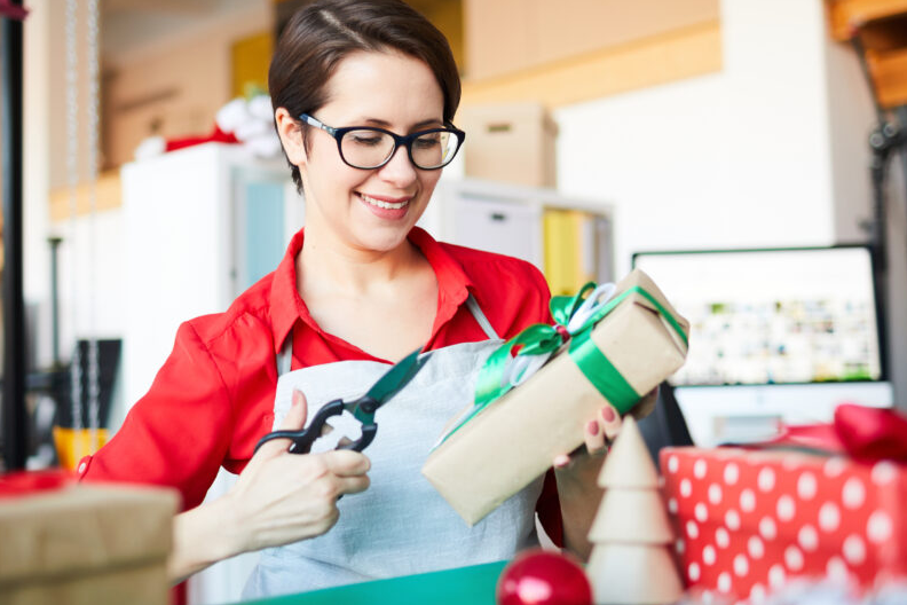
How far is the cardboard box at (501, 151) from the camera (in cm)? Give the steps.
Edges: (464, 145), (556, 145)
Actual size ≈ 26.6 cm
Apparent size = 556 - 464 = 92 px
Focal length ≈ 1060 px
Distance = focal length · actual size / apparent size = 1060 · 26.6 / 92 = 306.5 cm
